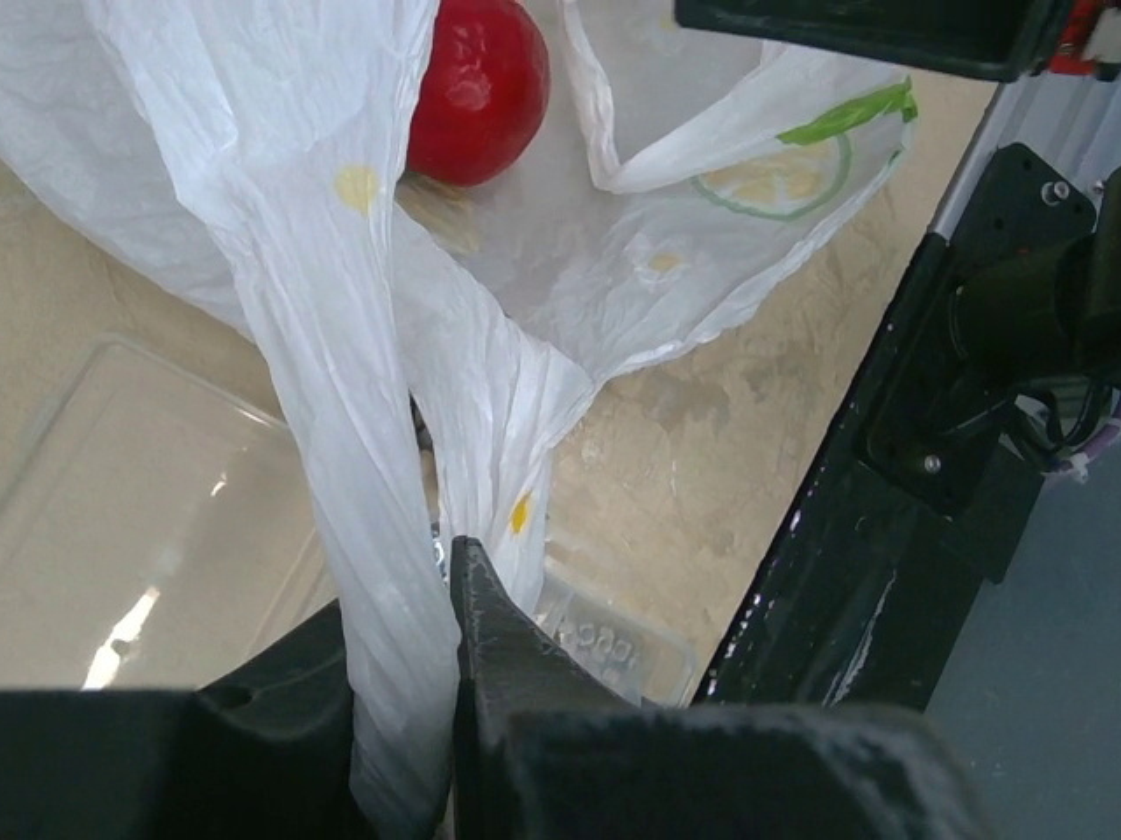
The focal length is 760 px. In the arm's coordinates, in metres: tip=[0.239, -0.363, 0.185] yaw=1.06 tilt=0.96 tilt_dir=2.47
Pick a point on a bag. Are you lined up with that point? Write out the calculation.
Bag: pixel (195, 121)
Spot straight below the gripper: (361, 522)
Gap right in the image: about -0.047 m
Gap up in the image: about 0.073 m
Image right, in the arm's axes = (cos(yaw), sin(yaw)) = (cos(1.06), sin(1.06)) = (0.489, 0.872)
Image up, in the arm's axes = (-sin(yaw), cos(yaw)) = (-0.872, 0.489)
Move = gap right * image right + gap up * image up = -0.047 * (0.489, 0.872) + 0.073 * (-0.872, 0.489) = (-0.087, -0.005) m
New position = tip + move = (0.239, -0.363) + (-0.087, -0.005) = (0.152, -0.368) m
Distance to move = sqrt((-0.087)^2 + (-0.005)^2) = 0.087 m
Lined up (within 0.02 m)? 0.087 >= 0.02, so no
